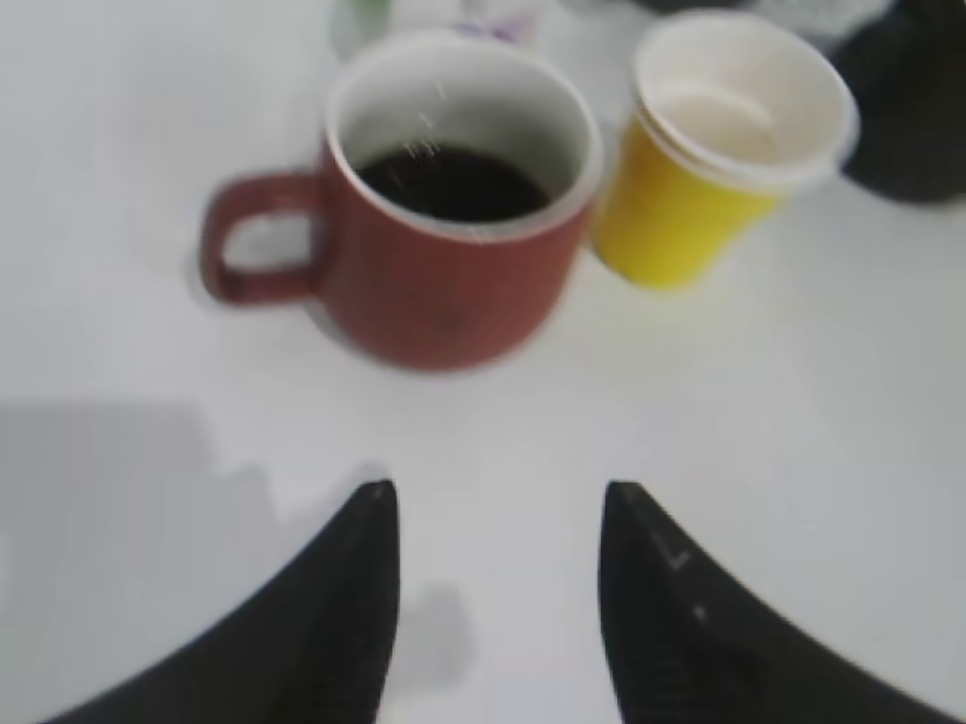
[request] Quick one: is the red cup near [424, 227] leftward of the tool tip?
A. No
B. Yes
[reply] B.
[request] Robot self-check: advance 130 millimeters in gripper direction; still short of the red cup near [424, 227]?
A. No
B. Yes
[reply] A.
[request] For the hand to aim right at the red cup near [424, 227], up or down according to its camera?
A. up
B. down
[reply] A.
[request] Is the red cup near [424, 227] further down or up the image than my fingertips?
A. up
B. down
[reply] A.
